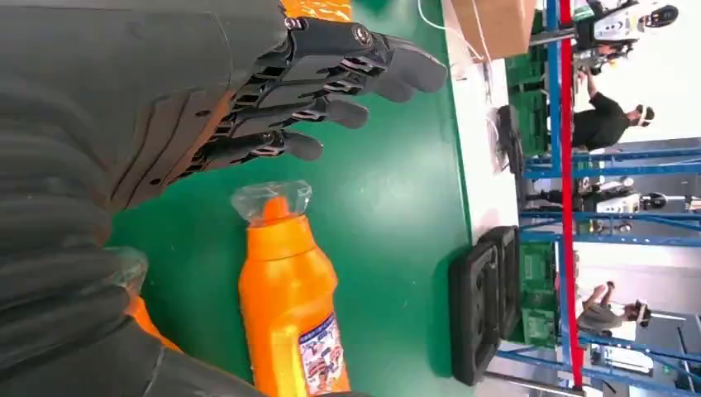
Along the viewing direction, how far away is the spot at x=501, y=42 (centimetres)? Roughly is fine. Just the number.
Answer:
70
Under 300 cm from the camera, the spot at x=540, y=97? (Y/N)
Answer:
Y
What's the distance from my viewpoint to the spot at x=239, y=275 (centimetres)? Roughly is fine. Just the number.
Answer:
27
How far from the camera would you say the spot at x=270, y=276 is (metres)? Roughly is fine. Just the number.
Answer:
0.25
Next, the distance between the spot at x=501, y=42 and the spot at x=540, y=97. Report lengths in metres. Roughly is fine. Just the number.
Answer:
1.47
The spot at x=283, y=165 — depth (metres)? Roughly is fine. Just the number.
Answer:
0.30
